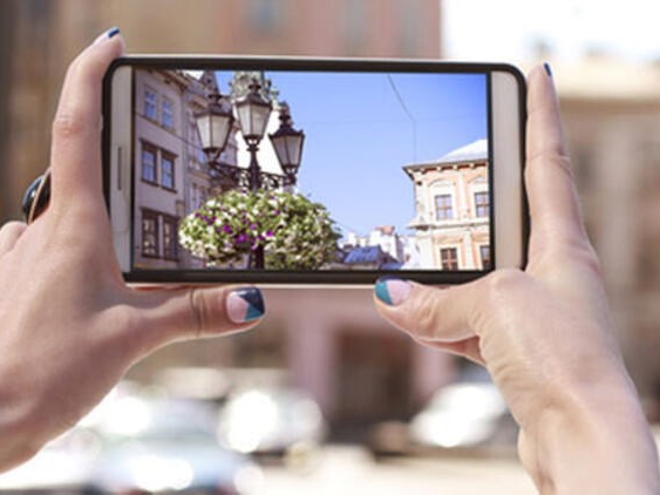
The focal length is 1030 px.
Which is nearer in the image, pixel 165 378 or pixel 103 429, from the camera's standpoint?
pixel 103 429

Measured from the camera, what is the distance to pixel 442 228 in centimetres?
217

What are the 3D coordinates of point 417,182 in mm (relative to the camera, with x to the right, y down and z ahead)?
(187, -138, 2192)

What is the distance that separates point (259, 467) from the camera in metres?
19.5

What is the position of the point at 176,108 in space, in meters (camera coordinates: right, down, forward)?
(-0.32, -0.29, 2.18)

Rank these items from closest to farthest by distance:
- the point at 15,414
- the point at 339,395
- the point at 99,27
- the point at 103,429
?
the point at 15,414, the point at 103,429, the point at 99,27, the point at 339,395

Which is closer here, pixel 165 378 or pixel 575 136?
pixel 165 378

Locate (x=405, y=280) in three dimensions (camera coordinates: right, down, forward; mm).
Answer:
(154, 69, 2120)

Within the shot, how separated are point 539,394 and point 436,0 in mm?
30977

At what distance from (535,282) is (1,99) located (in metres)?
7.73

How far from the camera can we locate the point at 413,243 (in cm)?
218

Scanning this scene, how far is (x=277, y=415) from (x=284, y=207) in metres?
18.7

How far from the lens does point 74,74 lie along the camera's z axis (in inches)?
78.3

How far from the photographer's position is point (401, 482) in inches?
710

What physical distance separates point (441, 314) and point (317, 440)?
62.9 ft

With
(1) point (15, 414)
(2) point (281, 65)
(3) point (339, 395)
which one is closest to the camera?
(1) point (15, 414)

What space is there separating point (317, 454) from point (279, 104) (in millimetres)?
18683

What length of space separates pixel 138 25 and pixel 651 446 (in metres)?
27.2

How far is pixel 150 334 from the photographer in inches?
77.7

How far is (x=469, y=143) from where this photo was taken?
7.24 feet

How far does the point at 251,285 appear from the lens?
84.1 inches

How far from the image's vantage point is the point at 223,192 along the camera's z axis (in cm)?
217

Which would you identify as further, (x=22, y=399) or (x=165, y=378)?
(x=165, y=378)
